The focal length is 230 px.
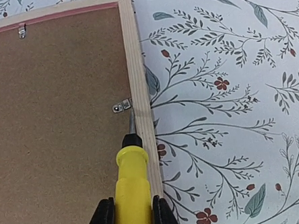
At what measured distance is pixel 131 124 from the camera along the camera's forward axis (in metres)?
0.193

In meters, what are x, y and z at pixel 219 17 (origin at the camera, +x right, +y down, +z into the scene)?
(0.081, -0.105, 0.238)

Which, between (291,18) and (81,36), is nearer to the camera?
(81,36)

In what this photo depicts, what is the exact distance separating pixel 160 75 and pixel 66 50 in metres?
0.096

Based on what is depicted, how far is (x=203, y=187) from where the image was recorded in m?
0.192

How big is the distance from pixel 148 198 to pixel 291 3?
1.011 feet

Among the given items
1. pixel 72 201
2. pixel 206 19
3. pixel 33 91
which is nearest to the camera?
pixel 72 201

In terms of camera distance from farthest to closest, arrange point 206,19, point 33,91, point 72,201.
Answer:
point 206,19 → point 33,91 → point 72,201

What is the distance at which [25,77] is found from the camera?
202mm

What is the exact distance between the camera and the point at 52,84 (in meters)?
0.201

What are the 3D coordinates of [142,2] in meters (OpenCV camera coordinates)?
(-0.007, -0.125, 0.243)

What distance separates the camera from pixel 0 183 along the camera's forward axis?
17.5cm

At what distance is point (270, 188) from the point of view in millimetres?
191

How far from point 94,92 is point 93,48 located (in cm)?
4.7

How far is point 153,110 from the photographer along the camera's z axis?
0.209 meters

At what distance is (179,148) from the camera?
0.659ft

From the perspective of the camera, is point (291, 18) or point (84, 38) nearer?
point (84, 38)

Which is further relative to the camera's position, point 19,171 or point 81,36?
point 81,36

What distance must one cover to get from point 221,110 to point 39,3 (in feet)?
0.816

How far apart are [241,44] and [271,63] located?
0.039m

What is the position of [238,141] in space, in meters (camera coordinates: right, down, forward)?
(0.082, 0.028, 0.203)

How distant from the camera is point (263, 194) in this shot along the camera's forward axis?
190 millimetres

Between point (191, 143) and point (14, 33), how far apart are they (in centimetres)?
22.2
